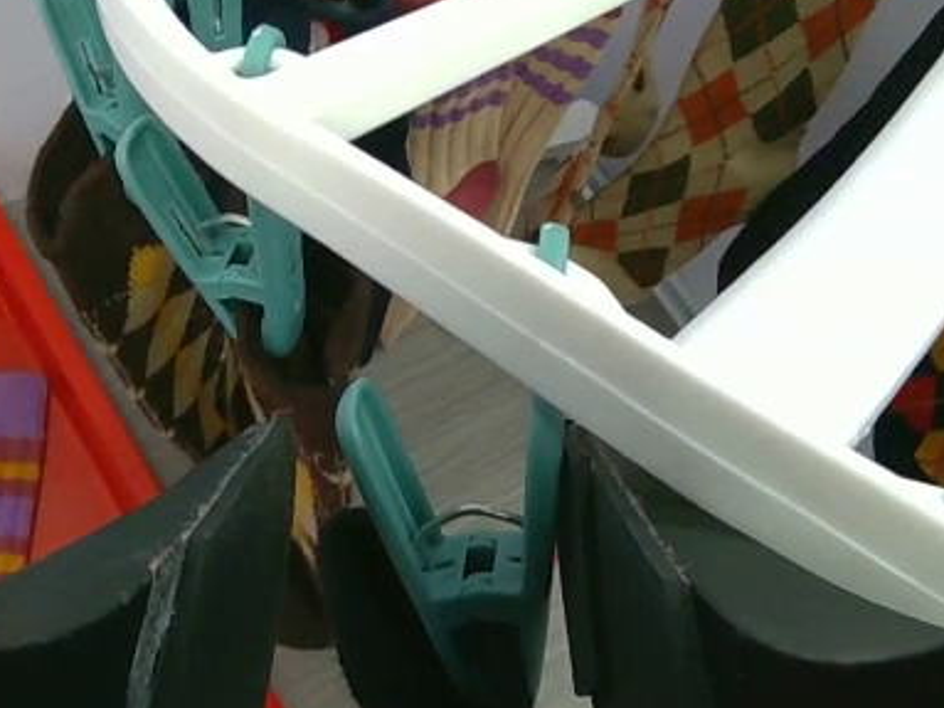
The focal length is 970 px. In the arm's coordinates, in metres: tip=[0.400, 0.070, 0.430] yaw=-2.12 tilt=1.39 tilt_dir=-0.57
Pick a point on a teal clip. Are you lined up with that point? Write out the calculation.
Teal clip: at (481, 573)
Going straight down, the gripper lands at: (426, 453)
Gap right in the picture ≈ 0.008 m
Gap up in the picture ≈ -0.019 m
Picture right, in the arm's axes = (cos(yaw), sin(yaw)) = (cos(-2.12), sin(-2.12)) = (-0.522, -0.853)
Picture up, in the arm's axes = (-sin(yaw), cos(yaw)) = (0.853, -0.522)
Move = gap right × picture right + gap up × picture up = 0.008 × (-0.522, -0.853) + (-0.019) × (0.853, -0.522) = (-0.020, 0.003) m
New position = tip + move = (0.400, 0.070) + (-0.020, 0.003) = (0.380, 0.073) m
Distance to move = √((-0.020)² + 0.003²) = 0.02022 m
Lined up (within 0.02 m)? 0.02022 ≥ 0.02, so no
